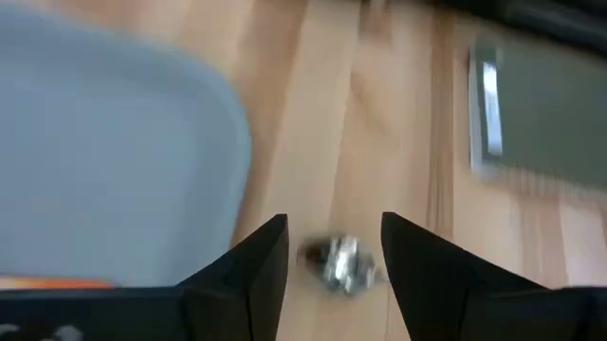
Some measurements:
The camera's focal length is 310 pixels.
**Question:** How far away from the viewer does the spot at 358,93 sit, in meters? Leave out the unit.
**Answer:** 0.234

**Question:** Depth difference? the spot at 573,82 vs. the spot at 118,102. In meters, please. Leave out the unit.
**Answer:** 0.078

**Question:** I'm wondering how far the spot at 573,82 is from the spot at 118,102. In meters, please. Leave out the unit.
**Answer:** 0.368

